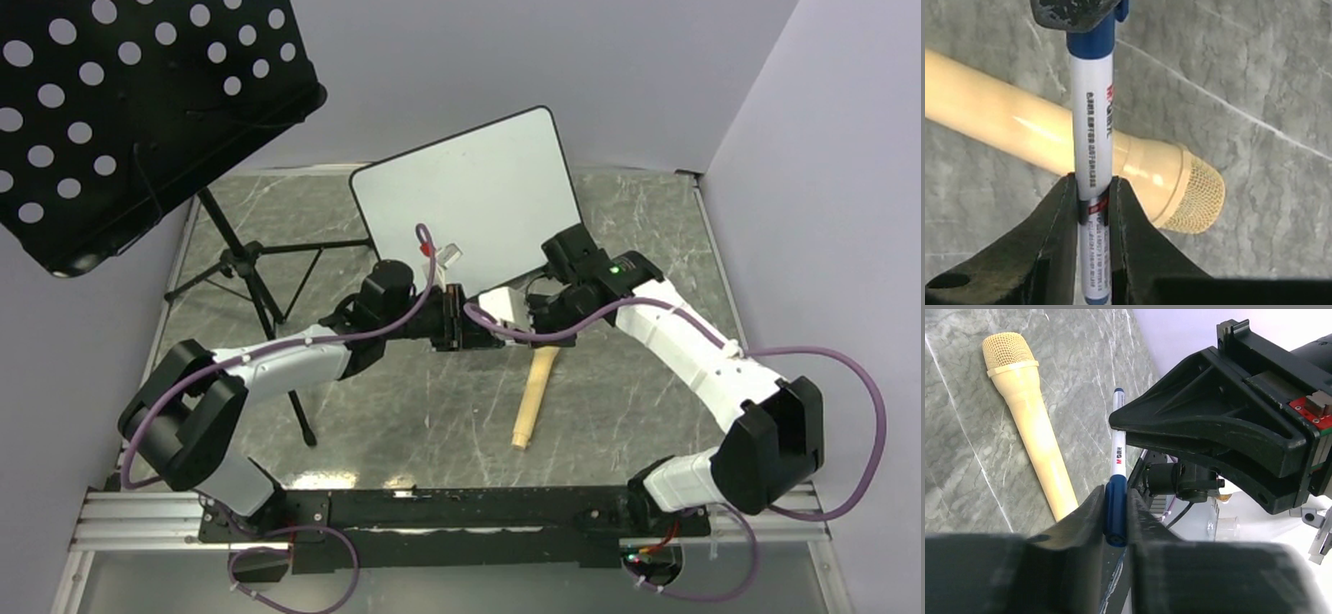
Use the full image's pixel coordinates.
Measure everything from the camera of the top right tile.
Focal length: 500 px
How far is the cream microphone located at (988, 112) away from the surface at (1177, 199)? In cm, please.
Just about 10.6 cm.

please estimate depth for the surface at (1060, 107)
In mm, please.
Roughly 264 mm.

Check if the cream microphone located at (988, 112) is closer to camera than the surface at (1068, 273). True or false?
False

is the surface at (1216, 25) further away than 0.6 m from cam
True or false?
False

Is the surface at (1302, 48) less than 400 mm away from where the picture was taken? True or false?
True

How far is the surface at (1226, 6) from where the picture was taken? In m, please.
I'd say 0.279 m.

